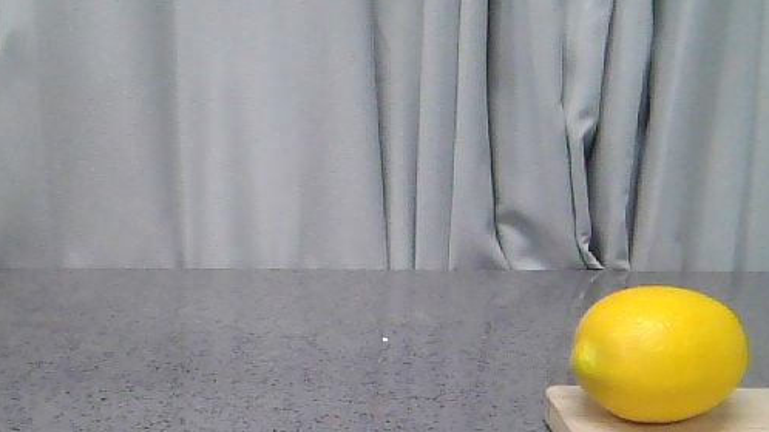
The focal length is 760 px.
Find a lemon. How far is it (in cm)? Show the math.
Position in the image: (658, 351)
Endpoints: (572, 354), (748, 354)
Apparent size = 748 - 572 = 176 px
True size ~ 7.8 cm
Depth = focal length * true size / apparent size = 760 * 7.8 / 176 = 33.7 cm
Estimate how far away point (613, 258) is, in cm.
73.6
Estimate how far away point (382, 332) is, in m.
0.56
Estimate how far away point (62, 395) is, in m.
0.44
